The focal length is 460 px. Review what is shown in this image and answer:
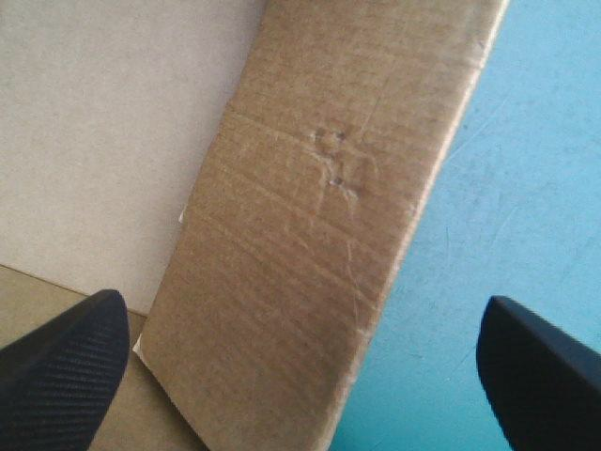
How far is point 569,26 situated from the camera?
229mm

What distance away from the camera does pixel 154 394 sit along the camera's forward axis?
19.8 centimetres

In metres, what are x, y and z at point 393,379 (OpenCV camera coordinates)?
(0.050, 0.092, 0.245)

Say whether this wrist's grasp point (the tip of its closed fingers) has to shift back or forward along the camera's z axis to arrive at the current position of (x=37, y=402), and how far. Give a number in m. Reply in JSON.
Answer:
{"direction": "back", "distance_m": 0.039}

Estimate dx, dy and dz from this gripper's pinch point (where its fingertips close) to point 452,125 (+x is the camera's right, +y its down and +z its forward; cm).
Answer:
(4.2, -5.4, 1.0)

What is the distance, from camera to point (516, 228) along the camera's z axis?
9.35 inches

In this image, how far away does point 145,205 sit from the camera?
0.235 m

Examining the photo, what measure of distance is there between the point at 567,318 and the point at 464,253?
2.51 inches

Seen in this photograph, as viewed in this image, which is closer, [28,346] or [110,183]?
[28,346]

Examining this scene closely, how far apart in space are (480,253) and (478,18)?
0.137 m

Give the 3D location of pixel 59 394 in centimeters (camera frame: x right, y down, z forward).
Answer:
(-4.7, 3.7, 9.1)

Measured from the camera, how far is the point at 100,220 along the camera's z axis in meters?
0.235

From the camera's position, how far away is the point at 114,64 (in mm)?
228

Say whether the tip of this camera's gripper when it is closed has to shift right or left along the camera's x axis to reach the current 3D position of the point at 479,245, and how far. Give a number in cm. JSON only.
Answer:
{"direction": "right", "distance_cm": 9.1}

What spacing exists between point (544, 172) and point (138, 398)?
0.709ft

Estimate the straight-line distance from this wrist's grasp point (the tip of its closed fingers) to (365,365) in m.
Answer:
0.137

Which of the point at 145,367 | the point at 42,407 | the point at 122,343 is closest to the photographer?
the point at 42,407

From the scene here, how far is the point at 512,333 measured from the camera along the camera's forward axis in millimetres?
105

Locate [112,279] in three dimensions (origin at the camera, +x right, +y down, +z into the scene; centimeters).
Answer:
(-9.6, 3.9, 23.9)

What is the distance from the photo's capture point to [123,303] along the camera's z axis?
0.389 feet

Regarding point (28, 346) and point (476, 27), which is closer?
point (28, 346)

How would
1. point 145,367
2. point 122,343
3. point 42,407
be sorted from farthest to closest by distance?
point 145,367, point 122,343, point 42,407

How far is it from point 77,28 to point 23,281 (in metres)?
0.126

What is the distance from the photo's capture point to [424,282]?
0.240 meters

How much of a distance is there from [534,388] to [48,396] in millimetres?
96

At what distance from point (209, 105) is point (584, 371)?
19.2 centimetres

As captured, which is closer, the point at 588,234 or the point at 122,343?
the point at 122,343
